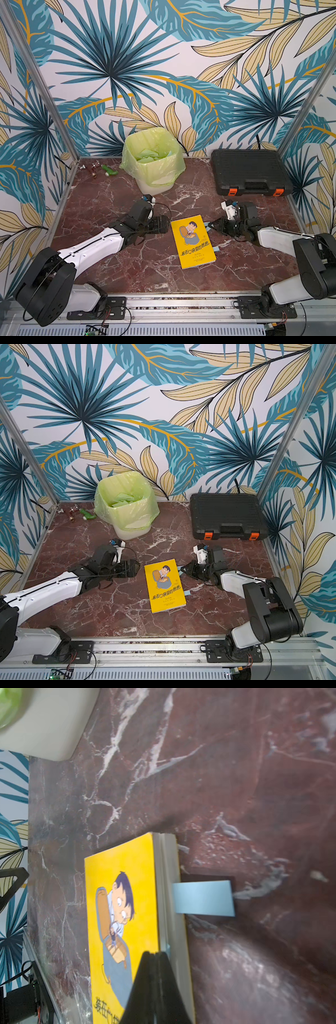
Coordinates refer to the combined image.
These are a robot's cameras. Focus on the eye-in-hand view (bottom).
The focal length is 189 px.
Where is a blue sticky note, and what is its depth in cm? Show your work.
Location: (204, 898)
Edge pixels: (173, 901), (232, 898)
Size in pixels = sqrt((232 - 173)**2 + (901 - 898)**2) = 59 px
Physical size ~ 4.0 cm
Distance from the camera = focal length * physical size / size in pixels = 189 * 4.0 / 59 = 12.8 cm
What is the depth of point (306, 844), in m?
0.09
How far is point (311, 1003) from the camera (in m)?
0.08
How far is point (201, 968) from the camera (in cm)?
12.7
